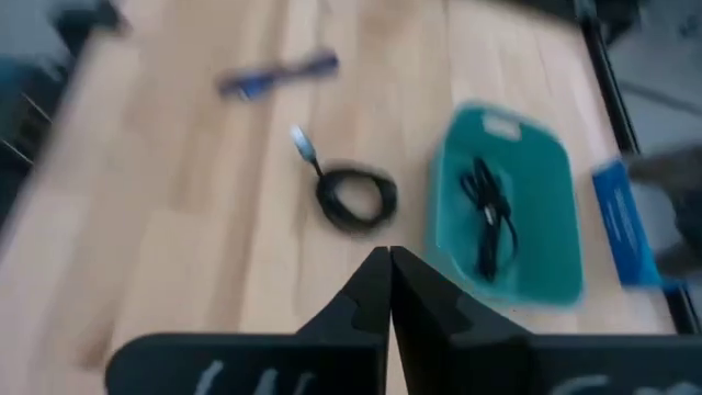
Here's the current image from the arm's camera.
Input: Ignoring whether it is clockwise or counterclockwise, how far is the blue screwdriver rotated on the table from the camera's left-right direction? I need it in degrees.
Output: 34 deg
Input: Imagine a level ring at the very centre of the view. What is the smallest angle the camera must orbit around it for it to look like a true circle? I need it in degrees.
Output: 29 deg
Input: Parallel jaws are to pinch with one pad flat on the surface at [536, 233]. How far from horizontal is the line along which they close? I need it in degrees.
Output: 10 deg
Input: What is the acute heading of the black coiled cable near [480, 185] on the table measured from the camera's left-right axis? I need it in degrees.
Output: 88 deg
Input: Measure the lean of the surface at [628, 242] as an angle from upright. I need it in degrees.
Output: 3 deg
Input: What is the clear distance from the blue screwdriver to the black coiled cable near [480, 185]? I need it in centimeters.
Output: 19.6cm
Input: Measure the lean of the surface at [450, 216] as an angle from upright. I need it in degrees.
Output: 89 deg
